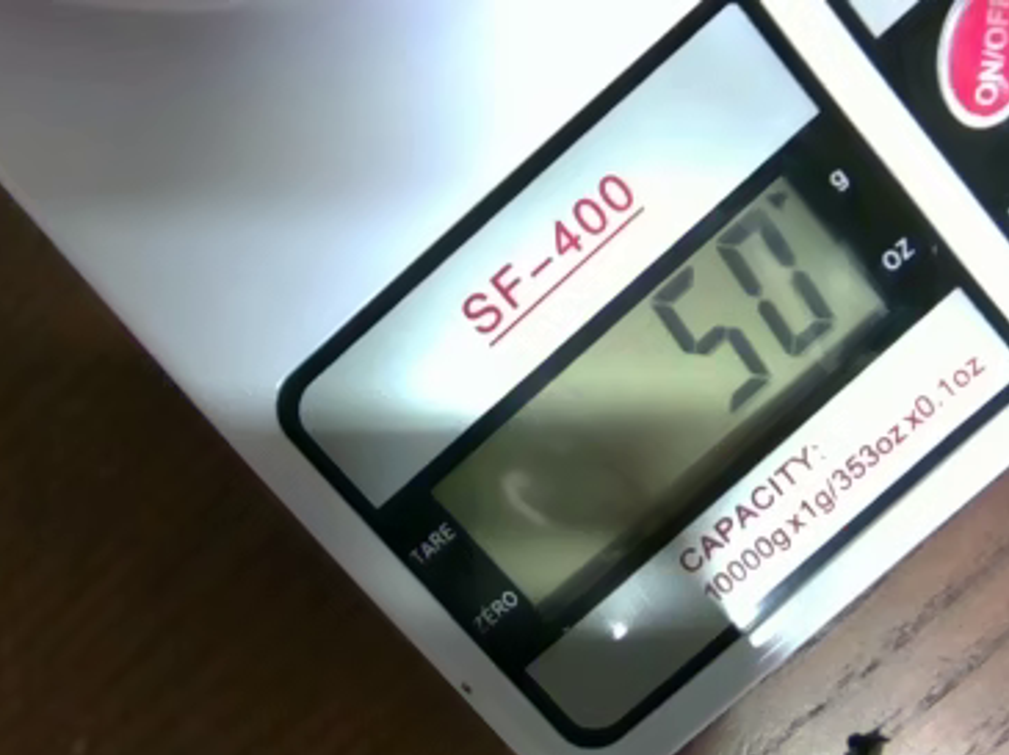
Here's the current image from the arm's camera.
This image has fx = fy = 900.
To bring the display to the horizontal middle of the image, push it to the left.
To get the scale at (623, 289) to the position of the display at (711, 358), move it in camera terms 1 cm right, 1 cm down and 0 cm forward.
